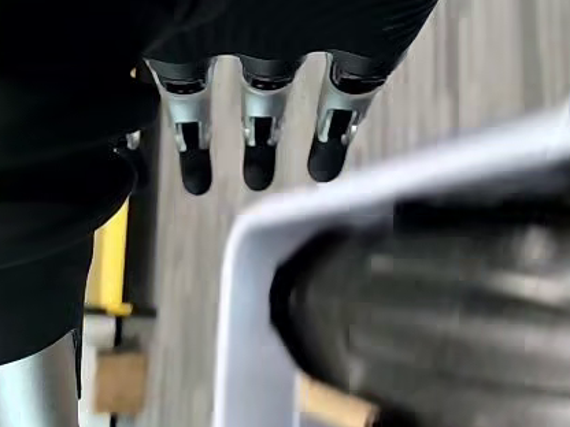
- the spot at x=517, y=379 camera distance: 10.9 in
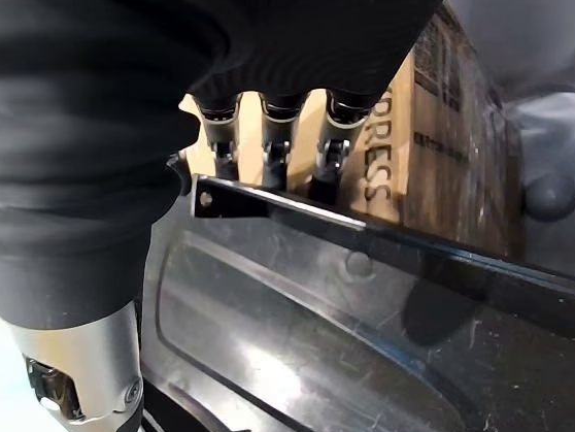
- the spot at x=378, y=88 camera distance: 3.9 in
